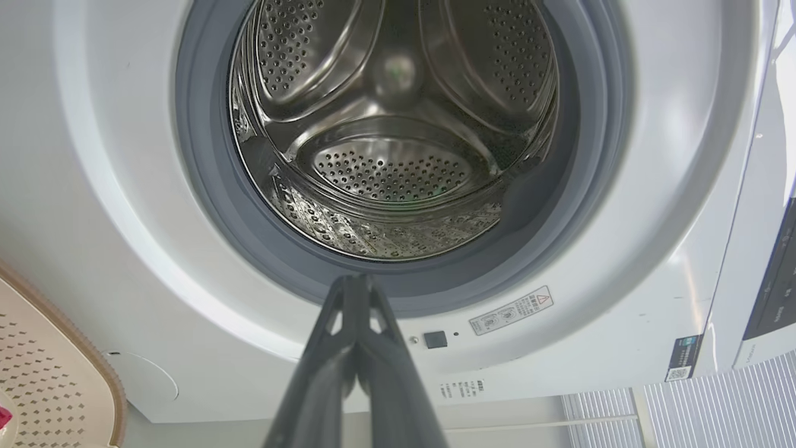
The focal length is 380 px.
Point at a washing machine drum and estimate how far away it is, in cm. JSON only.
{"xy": [383, 168], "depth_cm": 72.2}
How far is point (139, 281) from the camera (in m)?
0.38
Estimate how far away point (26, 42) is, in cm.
26.2
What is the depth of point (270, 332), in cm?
42.9
